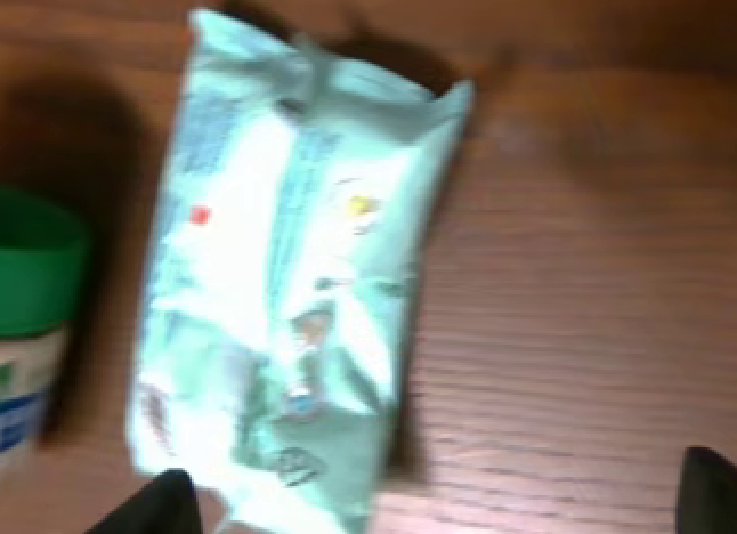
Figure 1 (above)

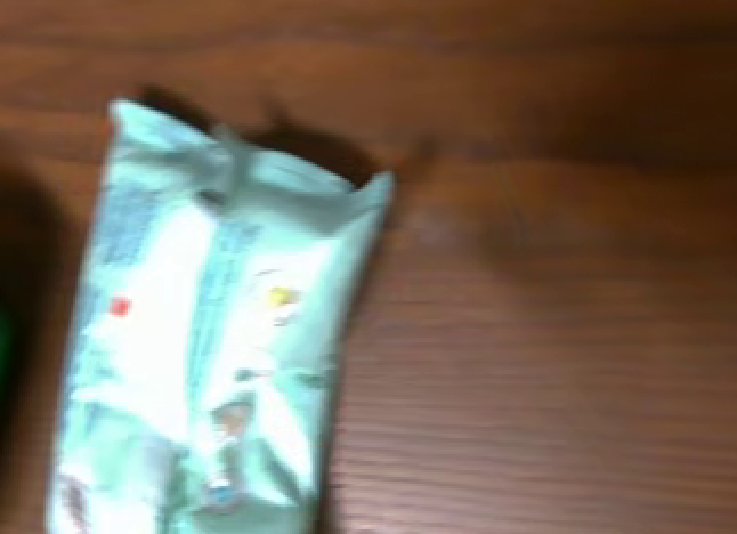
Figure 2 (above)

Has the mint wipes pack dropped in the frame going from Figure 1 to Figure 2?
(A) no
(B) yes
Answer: B
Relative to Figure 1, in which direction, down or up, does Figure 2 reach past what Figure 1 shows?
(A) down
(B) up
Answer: B
